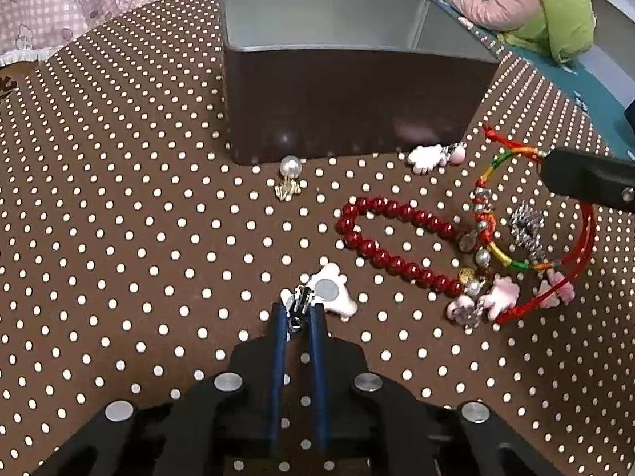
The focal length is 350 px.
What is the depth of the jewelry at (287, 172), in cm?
17.9
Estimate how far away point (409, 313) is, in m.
0.14
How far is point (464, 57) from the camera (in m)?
0.14
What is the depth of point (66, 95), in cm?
20.8
